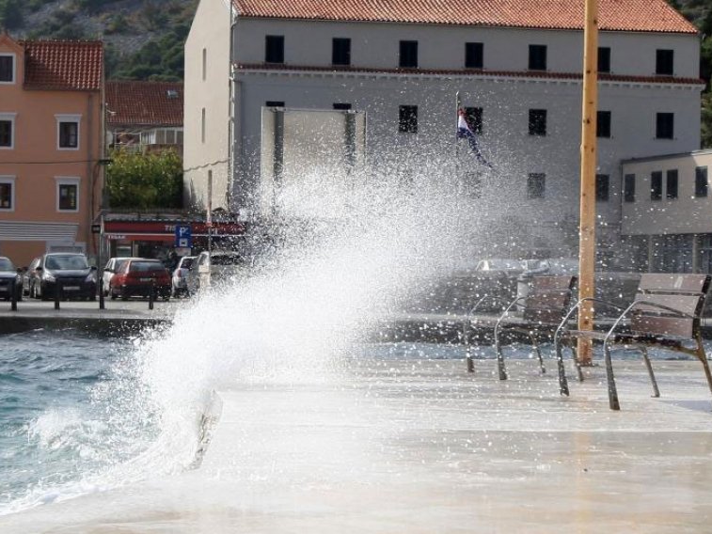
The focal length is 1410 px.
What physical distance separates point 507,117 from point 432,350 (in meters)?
48.3

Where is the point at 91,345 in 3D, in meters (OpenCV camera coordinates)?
(-5.14, 1.53, 27.52)

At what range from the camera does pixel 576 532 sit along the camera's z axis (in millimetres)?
5661

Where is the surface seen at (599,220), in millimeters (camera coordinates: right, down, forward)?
(12916, -2469, 74953)

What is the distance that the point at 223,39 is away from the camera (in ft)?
246

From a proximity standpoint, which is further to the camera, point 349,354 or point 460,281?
point 460,281

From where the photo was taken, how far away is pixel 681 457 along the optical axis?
7868 mm

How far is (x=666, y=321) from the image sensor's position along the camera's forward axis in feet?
35.0

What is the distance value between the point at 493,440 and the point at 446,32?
6671 centimetres

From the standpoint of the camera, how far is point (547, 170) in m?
73.9

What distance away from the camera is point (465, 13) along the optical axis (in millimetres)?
74604

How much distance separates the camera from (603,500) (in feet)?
21.0

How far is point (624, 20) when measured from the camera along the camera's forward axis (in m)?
75.8

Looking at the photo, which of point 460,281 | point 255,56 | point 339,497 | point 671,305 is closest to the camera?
point 339,497

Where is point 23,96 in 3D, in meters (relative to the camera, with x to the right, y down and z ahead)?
(-17.55, -9.02, 74.81)

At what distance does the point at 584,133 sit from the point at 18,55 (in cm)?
6398

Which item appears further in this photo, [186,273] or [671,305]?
[186,273]

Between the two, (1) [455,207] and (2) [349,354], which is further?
(1) [455,207]

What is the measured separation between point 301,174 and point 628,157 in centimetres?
4686

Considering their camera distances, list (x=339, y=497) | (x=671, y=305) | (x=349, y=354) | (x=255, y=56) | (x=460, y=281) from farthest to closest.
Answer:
(x=255, y=56), (x=460, y=281), (x=349, y=354), (x=671, y=305), (x=339, y=497)

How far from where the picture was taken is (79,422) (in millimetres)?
14698

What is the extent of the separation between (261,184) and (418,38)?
43316 millimetres

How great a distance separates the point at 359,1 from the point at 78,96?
15.7 m
